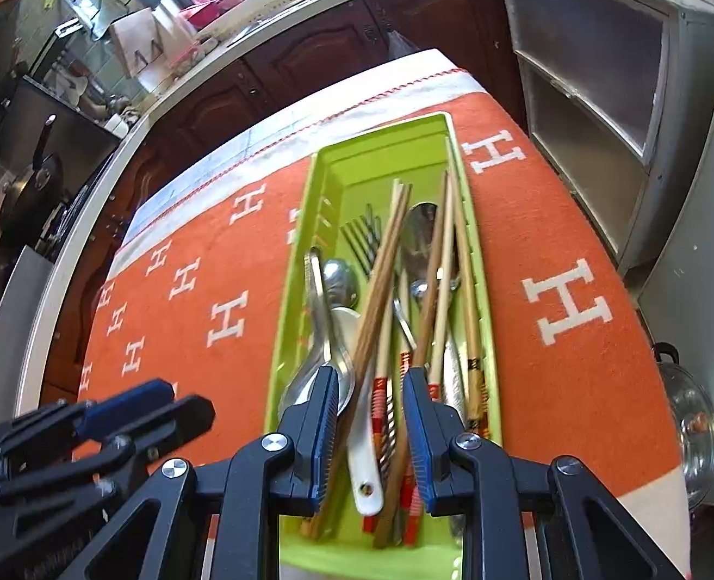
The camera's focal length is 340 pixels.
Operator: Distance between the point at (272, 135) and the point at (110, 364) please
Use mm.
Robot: Just about 401 mm.
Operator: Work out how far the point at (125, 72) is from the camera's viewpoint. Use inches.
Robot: About 29.4 in.
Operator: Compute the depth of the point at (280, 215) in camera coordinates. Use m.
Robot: 0.326 m, roughly.
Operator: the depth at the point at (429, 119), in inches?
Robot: Somewhere near 9.5 in.
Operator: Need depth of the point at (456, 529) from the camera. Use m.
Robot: About 0.133 m from the camera.
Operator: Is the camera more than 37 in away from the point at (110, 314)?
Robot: No.
